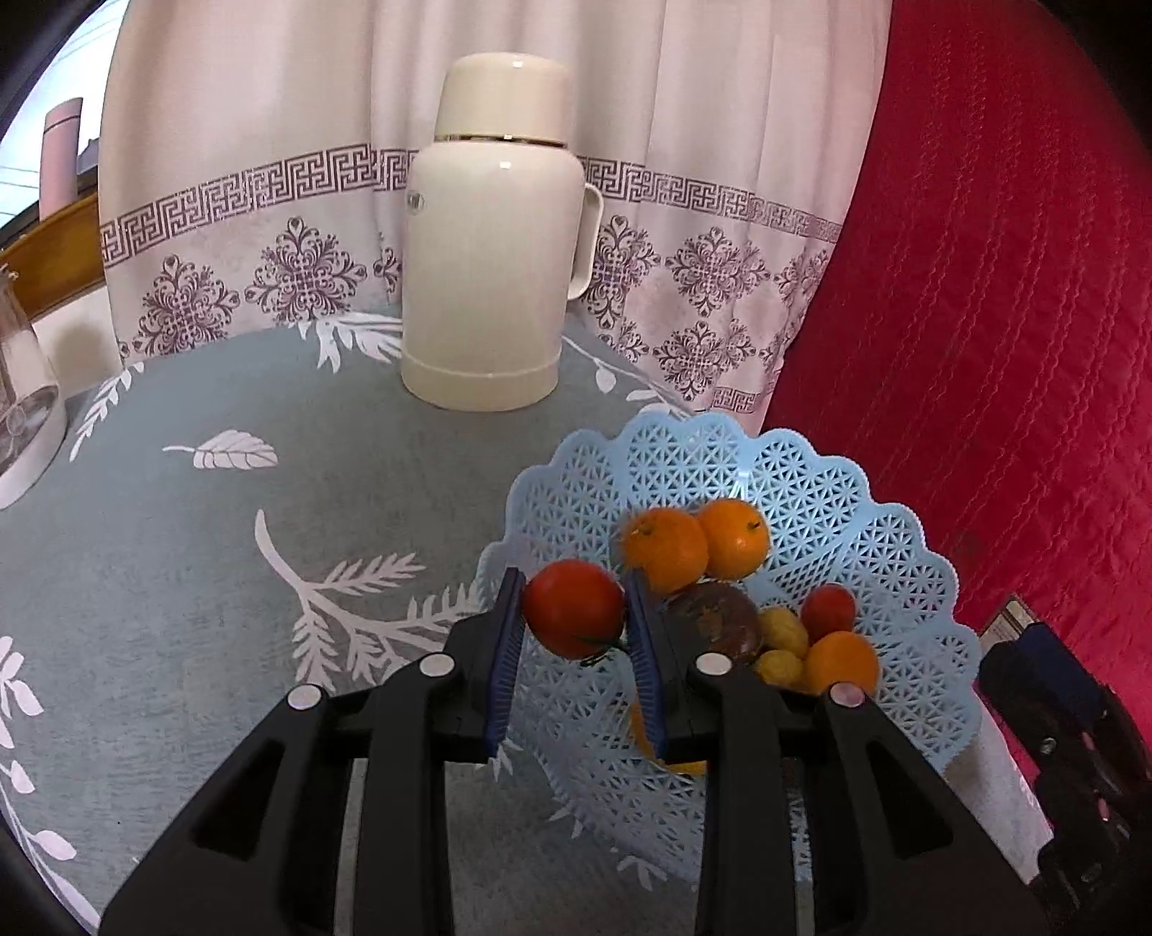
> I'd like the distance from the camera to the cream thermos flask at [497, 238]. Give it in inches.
9.4 in, roughly.
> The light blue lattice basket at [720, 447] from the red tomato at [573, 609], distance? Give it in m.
Best guess: 0.153 m.
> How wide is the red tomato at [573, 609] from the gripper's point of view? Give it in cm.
2.6 cm wide.
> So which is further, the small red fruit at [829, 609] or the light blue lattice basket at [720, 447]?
The light blue lattice basket, I'd say.
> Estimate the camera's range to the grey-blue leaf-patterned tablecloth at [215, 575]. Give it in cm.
I'd say 16.1 cm.
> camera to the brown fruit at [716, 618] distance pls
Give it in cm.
It's about 15.8 cm away.
